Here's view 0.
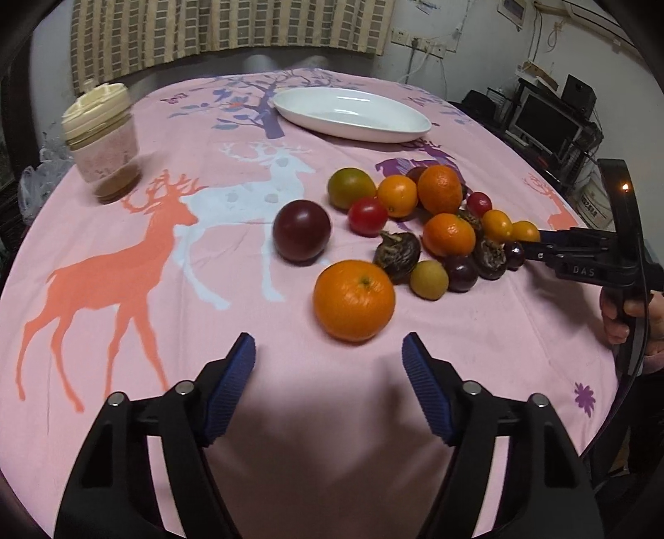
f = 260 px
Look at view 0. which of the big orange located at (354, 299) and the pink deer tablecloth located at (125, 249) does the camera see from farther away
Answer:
The pink deer tablecloth
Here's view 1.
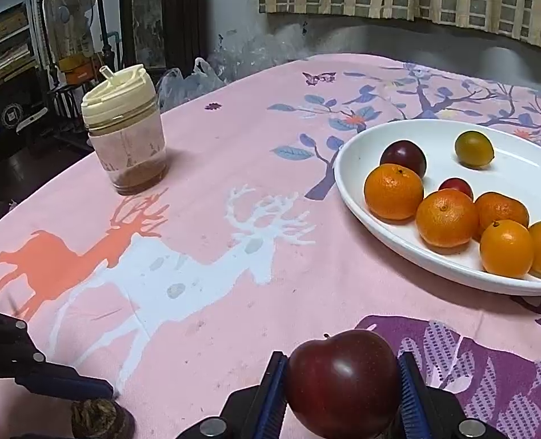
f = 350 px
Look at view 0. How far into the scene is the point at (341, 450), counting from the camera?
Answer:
105 mm
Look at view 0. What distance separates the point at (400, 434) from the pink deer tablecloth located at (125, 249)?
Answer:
234 mm
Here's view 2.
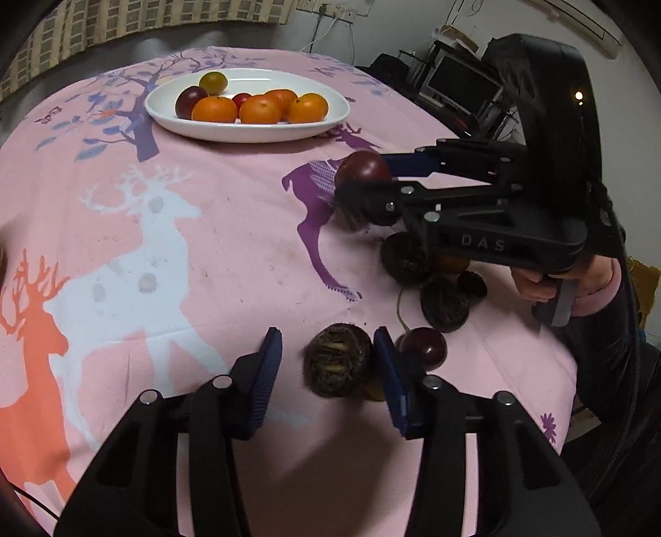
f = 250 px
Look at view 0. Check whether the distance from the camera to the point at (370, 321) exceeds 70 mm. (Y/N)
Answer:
Y
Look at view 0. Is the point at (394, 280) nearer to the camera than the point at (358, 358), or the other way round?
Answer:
The point at (358, 358)
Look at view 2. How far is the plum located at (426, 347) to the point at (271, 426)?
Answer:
92 mm
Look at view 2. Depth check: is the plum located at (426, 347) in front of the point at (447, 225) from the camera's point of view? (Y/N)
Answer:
N
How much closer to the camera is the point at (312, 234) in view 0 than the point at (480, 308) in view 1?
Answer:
28 mm
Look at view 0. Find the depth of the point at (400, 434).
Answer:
111 mm
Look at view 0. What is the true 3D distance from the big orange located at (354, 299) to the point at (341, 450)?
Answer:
77 mm
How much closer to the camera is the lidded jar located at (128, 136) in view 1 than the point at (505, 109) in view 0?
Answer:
718 mm
